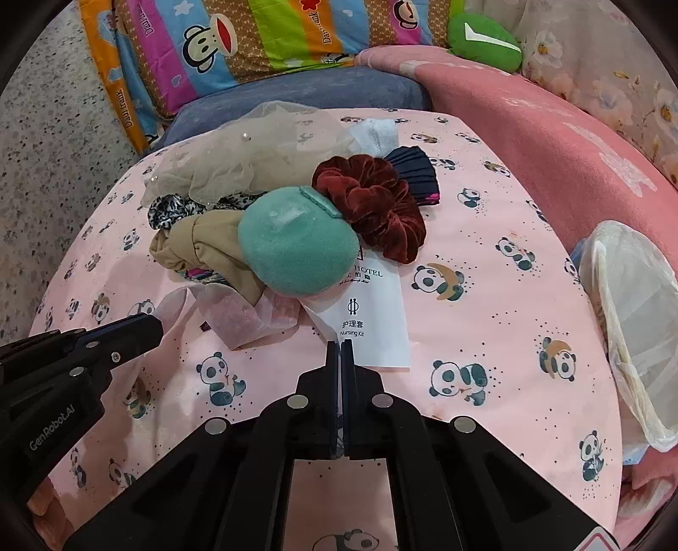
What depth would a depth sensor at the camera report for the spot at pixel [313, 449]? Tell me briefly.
I'd say 63 mm.
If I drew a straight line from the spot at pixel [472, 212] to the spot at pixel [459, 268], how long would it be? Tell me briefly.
Around 70 mm, point to point.
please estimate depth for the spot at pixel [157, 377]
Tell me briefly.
Somewhere near 139 mm.
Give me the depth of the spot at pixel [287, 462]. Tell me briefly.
About 54 mm.
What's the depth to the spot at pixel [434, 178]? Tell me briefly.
About 180 mm.
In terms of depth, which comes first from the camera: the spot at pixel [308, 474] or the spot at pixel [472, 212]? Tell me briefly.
Pretty sure it's the spot at pixel [308, 474].
